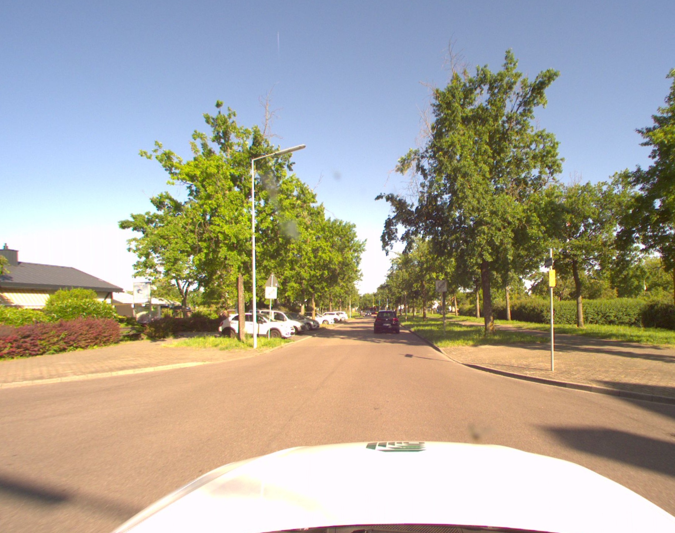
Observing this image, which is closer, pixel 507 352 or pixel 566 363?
pixel 566 363

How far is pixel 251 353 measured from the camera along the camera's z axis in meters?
15.2

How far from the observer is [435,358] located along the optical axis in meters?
11.4

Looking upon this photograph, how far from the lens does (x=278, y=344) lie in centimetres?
1762

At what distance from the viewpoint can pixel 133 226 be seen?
15.5 metres

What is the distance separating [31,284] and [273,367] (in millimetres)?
19331

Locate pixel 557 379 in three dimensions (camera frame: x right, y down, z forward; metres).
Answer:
(4.79, 2.40, 6.96)

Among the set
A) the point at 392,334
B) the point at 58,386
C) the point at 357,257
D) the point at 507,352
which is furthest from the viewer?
the point at 357,257

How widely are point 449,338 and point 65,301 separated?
21244 millimetres

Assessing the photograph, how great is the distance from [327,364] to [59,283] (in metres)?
21.7

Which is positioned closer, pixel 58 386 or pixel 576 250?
pixel 58 386

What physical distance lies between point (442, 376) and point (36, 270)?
27.9 m

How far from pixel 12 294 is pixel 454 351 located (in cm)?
2341

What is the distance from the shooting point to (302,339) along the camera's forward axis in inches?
874

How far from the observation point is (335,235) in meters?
34.0

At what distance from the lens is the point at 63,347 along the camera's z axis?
15.4 metres

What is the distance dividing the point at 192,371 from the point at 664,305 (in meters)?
30.0

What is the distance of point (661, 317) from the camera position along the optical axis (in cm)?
2220

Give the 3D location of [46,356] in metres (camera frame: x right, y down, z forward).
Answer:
(-10.71, 3.41, 14.94)

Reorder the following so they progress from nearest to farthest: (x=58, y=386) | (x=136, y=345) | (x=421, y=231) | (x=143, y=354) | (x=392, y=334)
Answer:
(x=58, y=386) → (x=143, y=354) → (x=421, y=231) → (x=136, y=345) → (x=392, y=334)

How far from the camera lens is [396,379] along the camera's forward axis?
7818 mm

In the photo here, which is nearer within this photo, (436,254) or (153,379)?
(153,379)

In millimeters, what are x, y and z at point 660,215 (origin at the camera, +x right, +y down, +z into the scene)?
(11155, -1796, 11076)
